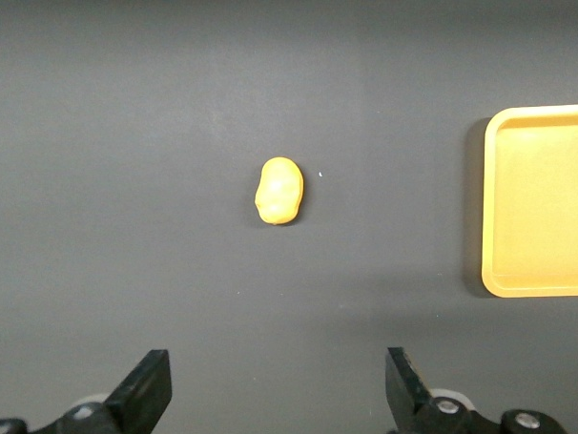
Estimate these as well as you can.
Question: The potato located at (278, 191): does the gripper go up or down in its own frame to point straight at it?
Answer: up

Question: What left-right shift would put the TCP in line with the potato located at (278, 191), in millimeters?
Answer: 22 millimeters to the left

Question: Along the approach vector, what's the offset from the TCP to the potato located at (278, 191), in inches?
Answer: 13.8 inches

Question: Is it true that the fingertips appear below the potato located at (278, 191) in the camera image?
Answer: yes

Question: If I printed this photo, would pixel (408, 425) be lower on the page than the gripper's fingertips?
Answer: yes

